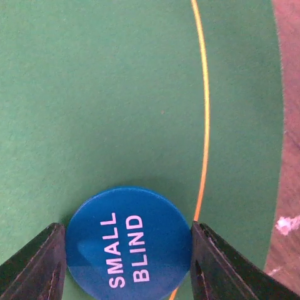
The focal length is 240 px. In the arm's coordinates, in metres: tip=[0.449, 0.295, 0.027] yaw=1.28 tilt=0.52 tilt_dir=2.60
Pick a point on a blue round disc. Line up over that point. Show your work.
Blue round disc: at (129, 247)
Where the gripper would land: (128, 238)
Error right in the image ≈ 0.000 m
Error up in the image ≈ -0.002 m
Image right, in the arm's axes = (cos(yaw), sin(yaw)) = (cos(1.28), sin(1.28)) = (0.287, 0.958)
Image up, in the arm's axes = (-sin(yaw), cos(yaw)) = (-0.958, 0.287)
Move = error right × image right + error up × image up = 0.000 × (0.287, 0.958) + (-0.002) × (-0.958, 0.287) = (0.002, -0.001) m
Target = tip + move = (0.449, 0.295) + (0.002, -0.001) = (0.451, 0.294) m
Length of the move = √(0.002² + (-0.001)²) = 0.002 m
Lined up before moving (within 0.02 m)? 0.002 < 0.02, so yes
